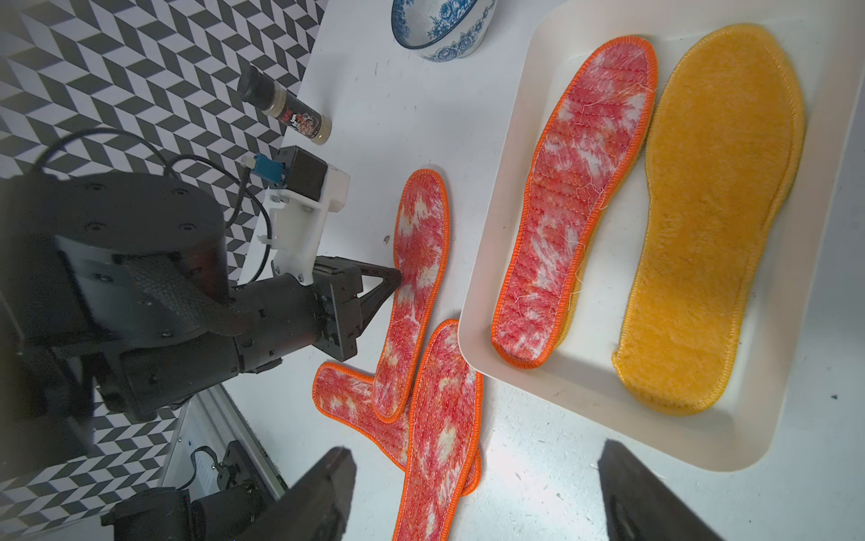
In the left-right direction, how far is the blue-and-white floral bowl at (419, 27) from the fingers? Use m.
0.040m to the left
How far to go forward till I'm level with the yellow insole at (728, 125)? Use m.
0.151m
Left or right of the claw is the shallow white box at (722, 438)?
right
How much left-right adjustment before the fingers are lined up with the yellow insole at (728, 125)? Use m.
0.172m to the right
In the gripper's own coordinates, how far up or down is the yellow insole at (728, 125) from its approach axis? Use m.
0.086m up
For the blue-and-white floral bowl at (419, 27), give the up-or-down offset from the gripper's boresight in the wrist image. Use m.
0.173m up
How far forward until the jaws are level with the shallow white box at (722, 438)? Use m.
0.058m
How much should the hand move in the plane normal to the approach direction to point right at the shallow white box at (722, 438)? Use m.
0.156m to the right, then 0.067m down
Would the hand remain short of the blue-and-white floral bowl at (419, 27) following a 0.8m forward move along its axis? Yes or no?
no
